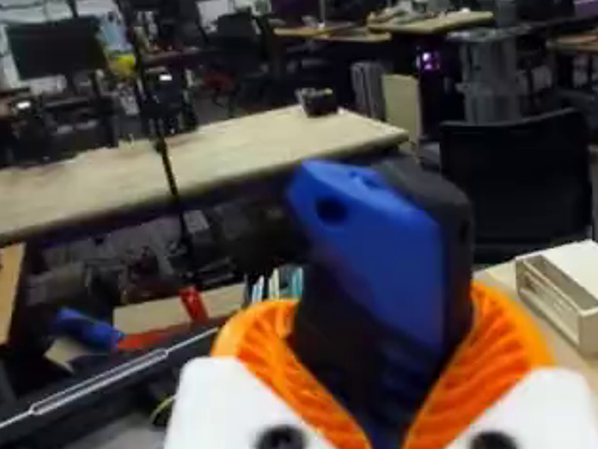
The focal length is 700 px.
From where the picture was taken, the black office chair @ (518, 178) is about 5.8 ft away.
Along the camera's viewing axis, point (360, 423) is 0.6 ft out.
Of point (476, 35) and point (574, 249), the one in front from the camera's view is point (574, 249).
Point (545, 35) appears at a camera distance of 14.0 ft.
Seen from the camera, point (480, 2) lies at a depth of 13.9 ft.
The distance from the black office chair @ (518, 178) to point (461, 54) is 7.9 ft.
In this image, the depth of point (302, 146) is roughly 7.6 ft.
